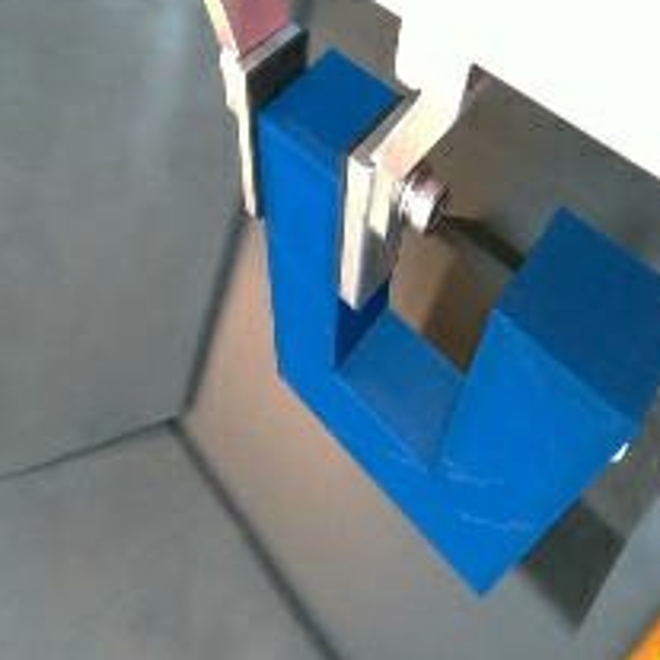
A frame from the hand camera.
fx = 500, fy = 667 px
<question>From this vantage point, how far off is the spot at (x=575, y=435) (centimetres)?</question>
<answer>Around 10.2 cm.</answer>
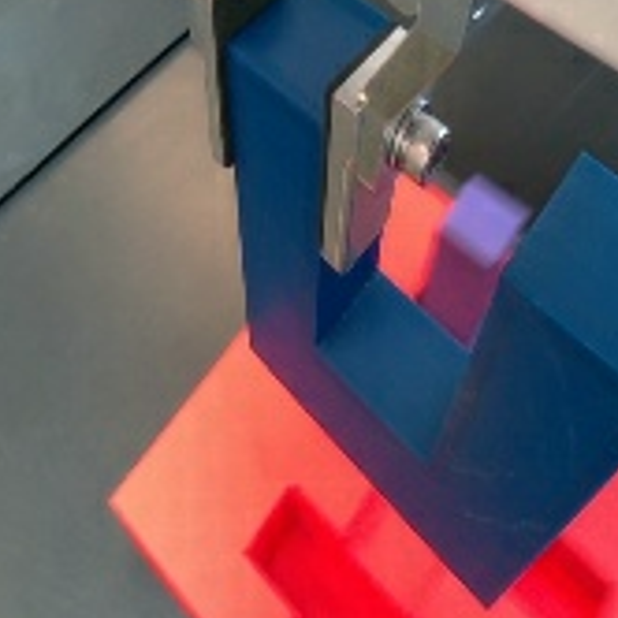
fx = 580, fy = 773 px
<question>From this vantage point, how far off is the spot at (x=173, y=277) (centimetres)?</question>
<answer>Around 39.8 cm.</answer>
